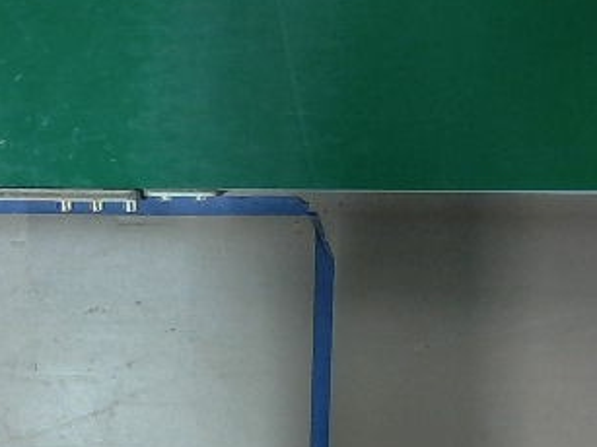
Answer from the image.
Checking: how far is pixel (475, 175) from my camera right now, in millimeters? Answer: 394 mm
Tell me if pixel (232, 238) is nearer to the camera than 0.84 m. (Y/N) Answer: Y
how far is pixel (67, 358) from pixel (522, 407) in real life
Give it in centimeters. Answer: 24.0 cm
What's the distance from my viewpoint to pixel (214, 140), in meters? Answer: 0.389 m
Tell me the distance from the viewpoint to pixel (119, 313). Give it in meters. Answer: 0.461 m
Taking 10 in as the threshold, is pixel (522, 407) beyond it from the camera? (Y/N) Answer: Y
